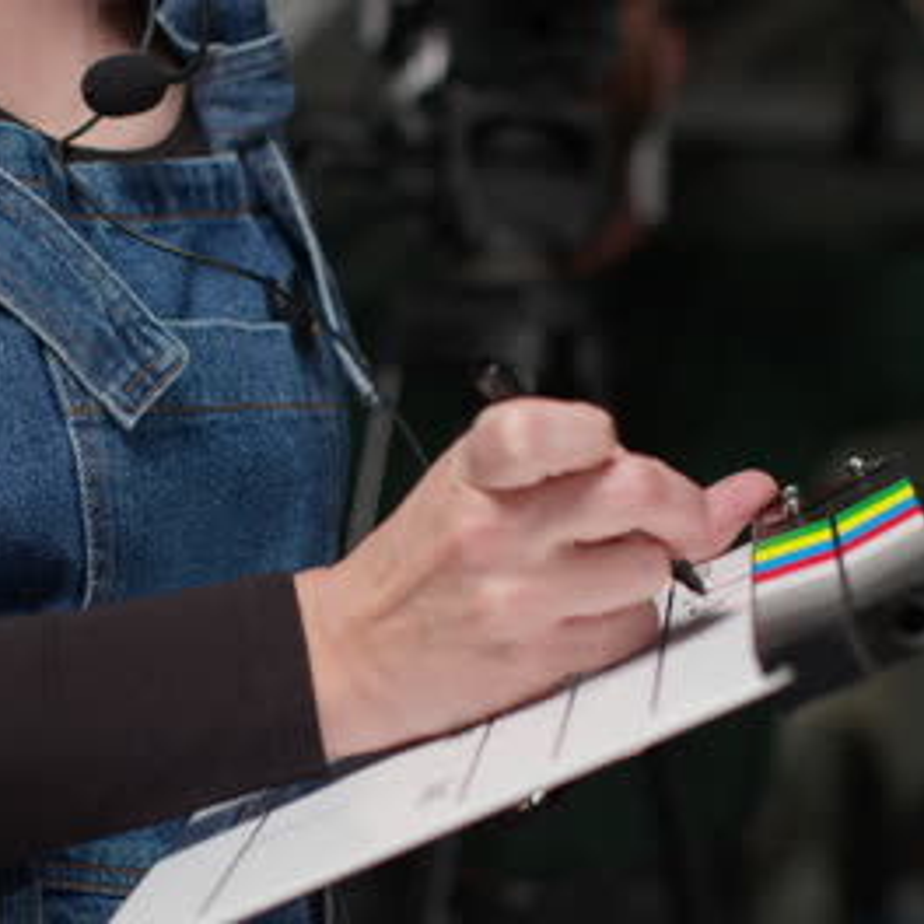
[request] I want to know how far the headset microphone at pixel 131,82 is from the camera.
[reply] Estimated at 99.4 cm.
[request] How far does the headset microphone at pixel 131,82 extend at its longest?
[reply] Estimated 4.8 cm.
